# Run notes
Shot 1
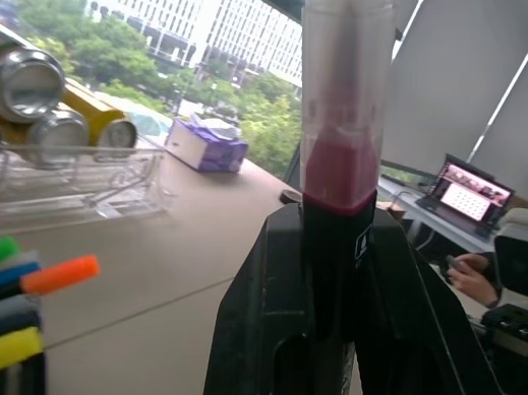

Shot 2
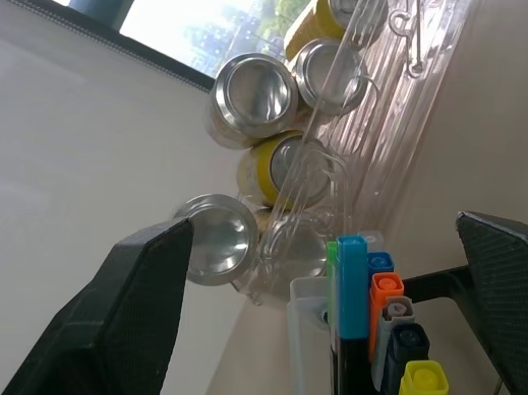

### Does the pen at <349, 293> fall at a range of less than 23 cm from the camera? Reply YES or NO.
YES

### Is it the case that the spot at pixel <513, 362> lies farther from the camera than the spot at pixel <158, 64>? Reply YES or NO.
NO

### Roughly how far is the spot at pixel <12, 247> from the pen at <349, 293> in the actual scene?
around 56.7 cm

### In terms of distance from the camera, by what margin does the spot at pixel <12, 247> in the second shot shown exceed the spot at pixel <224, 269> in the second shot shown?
around 29.6 cm

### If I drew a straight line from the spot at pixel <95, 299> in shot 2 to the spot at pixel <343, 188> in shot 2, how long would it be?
around 22.6 cm

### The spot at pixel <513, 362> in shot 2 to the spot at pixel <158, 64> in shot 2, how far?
around 57.1 cm

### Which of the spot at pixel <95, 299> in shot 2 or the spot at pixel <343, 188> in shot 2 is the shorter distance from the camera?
the spot at pixel <95, 299> in shot 2

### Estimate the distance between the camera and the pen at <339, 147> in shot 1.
around 6.2 cm

